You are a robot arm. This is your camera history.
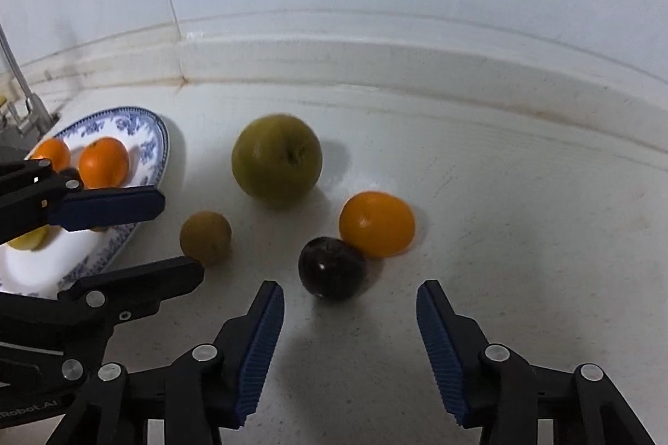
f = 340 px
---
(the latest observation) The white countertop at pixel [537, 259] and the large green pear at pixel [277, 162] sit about 5.7 in from each other.
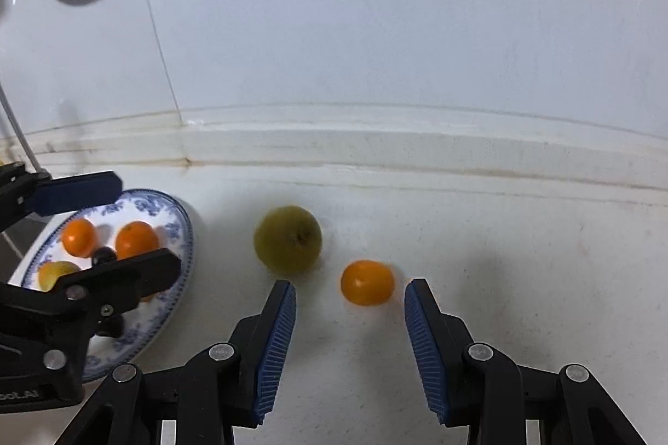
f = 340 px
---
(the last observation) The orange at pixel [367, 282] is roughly 1.4 in across.
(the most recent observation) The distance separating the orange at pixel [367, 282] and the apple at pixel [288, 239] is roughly 2.3 in.
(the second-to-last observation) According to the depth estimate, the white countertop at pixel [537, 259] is 6.2 in from the camera.
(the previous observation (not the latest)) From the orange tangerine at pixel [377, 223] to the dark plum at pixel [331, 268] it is 1.1 in.
